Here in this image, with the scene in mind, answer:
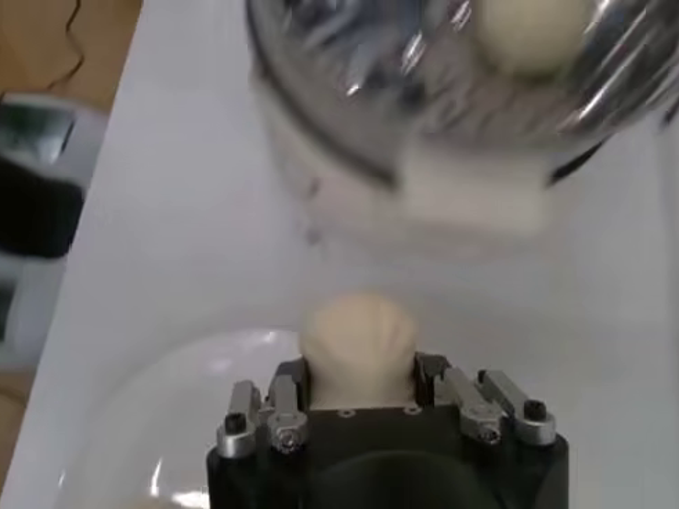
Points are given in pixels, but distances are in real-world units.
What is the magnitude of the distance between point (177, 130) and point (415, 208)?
30.4 centimetres

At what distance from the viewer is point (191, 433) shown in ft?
1.251

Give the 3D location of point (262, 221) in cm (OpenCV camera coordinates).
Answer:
(-7.6, -3.2, 44.7)

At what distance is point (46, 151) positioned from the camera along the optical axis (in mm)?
962

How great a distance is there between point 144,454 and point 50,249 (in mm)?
662

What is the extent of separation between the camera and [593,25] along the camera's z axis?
1.079ft

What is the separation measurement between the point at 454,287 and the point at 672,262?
0.254 metres

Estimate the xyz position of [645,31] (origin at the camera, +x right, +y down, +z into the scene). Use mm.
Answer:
(211, -154, 314)

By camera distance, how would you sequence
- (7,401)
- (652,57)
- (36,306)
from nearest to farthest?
1. (652,57)
2. (36,306)
3. (7,401)

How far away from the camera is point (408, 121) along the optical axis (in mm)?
316

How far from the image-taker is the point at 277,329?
39.8 cm

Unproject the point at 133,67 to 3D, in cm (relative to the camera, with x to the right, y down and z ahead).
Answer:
(-21.1, -19.2, 46.7)

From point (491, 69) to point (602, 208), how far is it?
0.260 m

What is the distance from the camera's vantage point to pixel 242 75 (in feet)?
1.593

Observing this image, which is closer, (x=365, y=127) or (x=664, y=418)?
(x=365, y=127)

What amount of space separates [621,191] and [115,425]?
56.2 centimetres

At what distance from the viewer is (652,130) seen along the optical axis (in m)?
0.536

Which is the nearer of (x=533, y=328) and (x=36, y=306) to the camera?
(x=533, y=328)

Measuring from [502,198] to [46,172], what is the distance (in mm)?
988

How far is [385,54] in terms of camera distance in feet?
1.071

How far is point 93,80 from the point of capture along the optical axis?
48.35 inches

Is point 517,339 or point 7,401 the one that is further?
point 7,401

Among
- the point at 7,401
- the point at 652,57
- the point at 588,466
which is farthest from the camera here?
the point at 7,401
